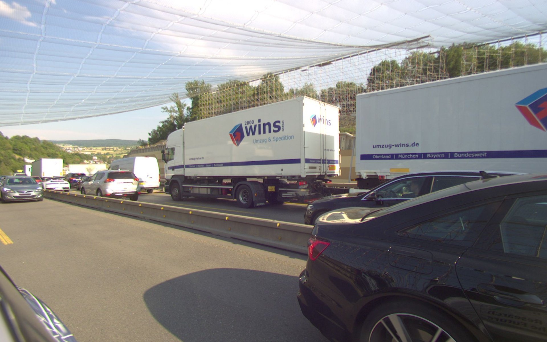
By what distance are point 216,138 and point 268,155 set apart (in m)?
3.18

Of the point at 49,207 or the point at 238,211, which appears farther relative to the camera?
the point at 49,207

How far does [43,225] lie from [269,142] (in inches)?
297

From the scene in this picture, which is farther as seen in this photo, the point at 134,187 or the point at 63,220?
the point at 134,187

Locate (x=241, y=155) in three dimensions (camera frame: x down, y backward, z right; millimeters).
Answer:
(-595, -11631, -1128)

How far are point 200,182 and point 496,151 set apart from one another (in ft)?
42.8

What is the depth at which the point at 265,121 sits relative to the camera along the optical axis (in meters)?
10.8

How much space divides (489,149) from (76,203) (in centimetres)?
1667

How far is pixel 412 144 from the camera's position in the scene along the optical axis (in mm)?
7469

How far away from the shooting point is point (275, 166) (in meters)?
10.4

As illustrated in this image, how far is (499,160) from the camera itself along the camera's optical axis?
634 cm

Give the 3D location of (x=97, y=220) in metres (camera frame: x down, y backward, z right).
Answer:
(1.58, -9.16, -5.52)

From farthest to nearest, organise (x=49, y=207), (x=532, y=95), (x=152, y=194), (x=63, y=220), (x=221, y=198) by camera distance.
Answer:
(x=152, y=194), (x=49, y=207), (x=221, y=198), (x=63, y=220), (x=532, y=95)

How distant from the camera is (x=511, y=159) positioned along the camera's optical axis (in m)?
6.20

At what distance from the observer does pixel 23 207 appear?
43.5 feet

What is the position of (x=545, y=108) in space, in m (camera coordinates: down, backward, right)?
(-1.23, -5.82, 5.67)

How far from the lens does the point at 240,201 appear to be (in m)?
11.8

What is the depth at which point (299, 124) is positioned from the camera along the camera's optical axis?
976 cm

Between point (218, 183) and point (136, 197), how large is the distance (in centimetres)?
423

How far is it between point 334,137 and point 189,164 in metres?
7.23

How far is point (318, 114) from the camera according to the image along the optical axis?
1033 centimetres

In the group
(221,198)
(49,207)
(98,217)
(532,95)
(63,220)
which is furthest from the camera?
(49,207)

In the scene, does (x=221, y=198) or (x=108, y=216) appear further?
(x=221, y=198)
